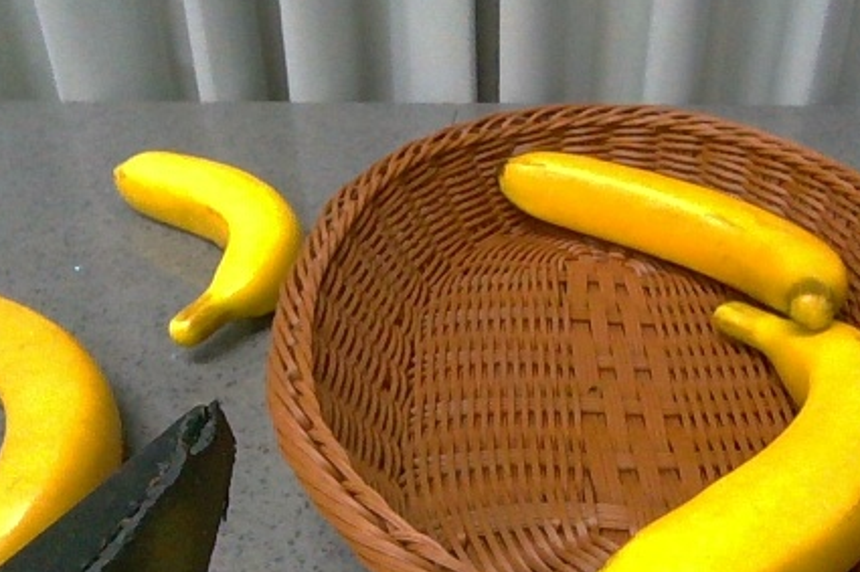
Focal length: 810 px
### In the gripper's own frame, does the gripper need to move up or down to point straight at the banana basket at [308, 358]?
Move down.

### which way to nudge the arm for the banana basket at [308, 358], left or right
Left, as far as I can tell.

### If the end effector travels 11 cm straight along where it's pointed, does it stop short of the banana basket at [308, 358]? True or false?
true

